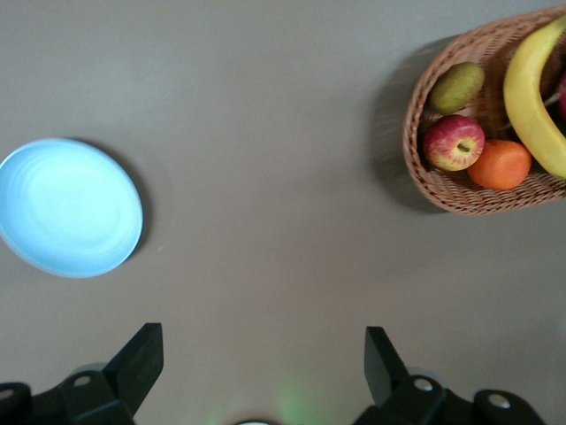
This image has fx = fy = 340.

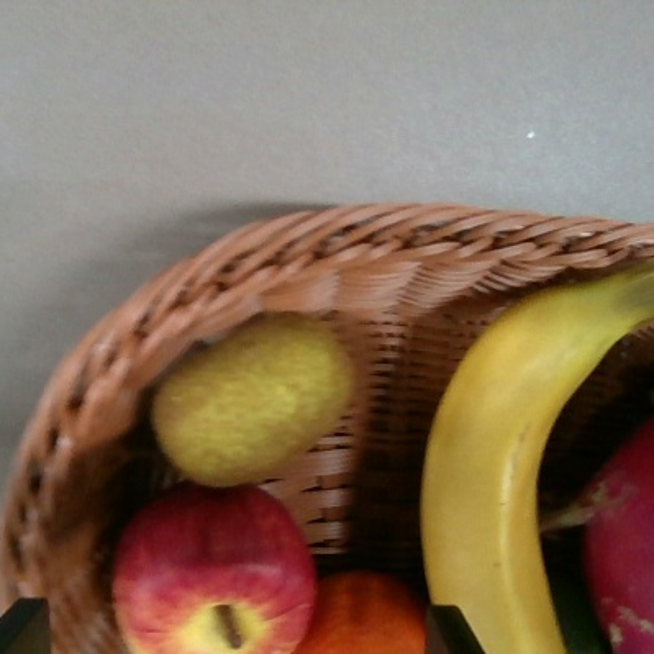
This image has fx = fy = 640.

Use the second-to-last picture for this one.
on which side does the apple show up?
right
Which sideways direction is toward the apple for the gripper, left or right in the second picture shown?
left
